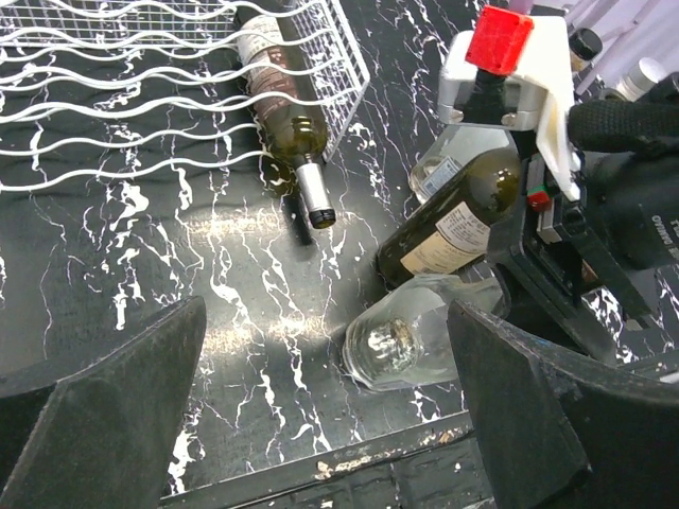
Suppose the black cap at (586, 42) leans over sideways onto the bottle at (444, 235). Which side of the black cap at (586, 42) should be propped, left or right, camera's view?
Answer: Left.
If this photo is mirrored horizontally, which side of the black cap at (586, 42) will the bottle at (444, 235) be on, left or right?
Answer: Right.
